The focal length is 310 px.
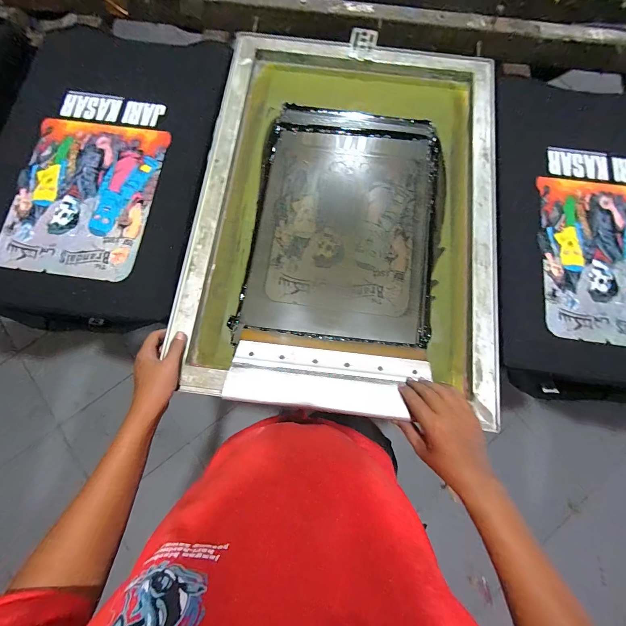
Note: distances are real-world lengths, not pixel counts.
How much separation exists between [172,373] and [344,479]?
0.281m

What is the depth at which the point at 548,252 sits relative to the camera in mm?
560

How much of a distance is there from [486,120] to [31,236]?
2.843 ft

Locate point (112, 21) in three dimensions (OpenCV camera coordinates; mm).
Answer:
(-432, -628, 669)

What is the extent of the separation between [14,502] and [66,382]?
551mm

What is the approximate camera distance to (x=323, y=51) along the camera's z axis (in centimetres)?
64.0

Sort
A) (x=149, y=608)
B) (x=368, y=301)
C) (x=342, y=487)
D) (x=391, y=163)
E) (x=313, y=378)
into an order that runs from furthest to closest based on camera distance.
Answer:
1. (x=391, y=163)
2. (x=368, y=301)
3. (x=313, y=378)
4. (x=342, y=487)
5. (x=149, y=608)

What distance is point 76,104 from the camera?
623mm

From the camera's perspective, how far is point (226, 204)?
57.5 cm

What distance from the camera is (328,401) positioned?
438 millimetres

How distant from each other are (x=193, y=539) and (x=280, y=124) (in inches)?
26.50

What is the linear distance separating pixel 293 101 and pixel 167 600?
75.4 cm

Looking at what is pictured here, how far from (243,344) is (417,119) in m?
0.564

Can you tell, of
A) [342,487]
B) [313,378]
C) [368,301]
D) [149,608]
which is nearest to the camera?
[149,608]

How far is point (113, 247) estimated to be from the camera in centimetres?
55.4

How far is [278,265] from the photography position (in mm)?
551

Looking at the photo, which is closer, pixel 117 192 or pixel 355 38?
pixel 117 192

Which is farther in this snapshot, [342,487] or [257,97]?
[257,97]

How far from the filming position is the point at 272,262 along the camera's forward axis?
552mm

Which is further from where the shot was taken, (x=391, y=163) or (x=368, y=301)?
(x=391, y=163)

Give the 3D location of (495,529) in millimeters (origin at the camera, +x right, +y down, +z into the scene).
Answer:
(203, 241, 346)

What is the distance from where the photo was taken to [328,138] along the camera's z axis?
0.623 metres

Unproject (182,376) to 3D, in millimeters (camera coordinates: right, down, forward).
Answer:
(-200, 98, 478)
